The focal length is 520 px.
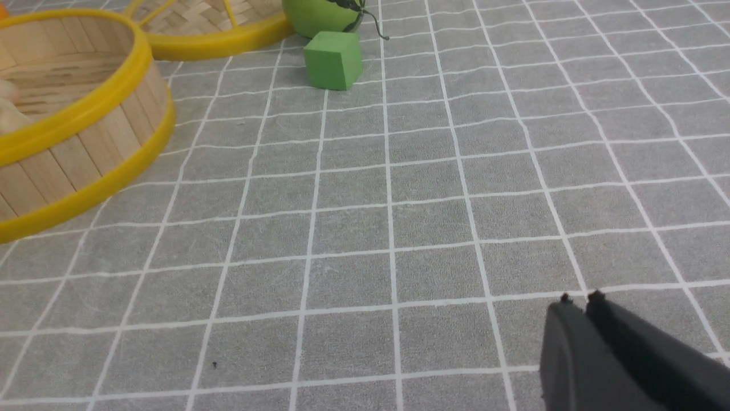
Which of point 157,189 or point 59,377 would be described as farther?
point 157,189

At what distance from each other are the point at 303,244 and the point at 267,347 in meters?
0.070

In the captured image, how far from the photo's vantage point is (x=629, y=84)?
1.295 ft

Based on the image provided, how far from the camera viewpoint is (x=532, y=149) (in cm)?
35.0

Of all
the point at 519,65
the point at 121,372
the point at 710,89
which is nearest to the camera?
the point at 121,372

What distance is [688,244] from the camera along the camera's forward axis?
27.8 centimetres

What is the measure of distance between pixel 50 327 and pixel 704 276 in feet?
1.126

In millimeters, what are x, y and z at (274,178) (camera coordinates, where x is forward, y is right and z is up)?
(356, -70, 25)

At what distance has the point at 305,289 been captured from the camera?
28.1cm

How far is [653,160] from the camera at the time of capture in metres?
0.330

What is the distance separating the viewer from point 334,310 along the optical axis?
269 mm

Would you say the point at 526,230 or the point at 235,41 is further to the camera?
the point at 235,41

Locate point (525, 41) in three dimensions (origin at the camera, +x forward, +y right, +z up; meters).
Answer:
(0.459, 0.132, 0.153)

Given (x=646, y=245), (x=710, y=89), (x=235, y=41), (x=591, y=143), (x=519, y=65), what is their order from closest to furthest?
1. (x=646, y=245)
2. (x=591, y=143)
3. (x=710, y=89)
4. (x=519, y=65)
5. (x=235, y=41)

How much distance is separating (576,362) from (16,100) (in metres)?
0.476

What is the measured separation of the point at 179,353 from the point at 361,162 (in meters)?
0.169

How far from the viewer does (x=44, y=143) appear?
0.314m

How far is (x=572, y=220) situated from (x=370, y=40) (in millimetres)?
282

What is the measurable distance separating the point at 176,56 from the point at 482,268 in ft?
1.258

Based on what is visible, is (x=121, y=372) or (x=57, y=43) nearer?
(x=121, y=372)

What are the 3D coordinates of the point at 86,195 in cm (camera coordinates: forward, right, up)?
(34.8, -19.4, 1.3)

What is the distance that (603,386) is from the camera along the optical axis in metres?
0.082

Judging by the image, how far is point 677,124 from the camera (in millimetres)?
355
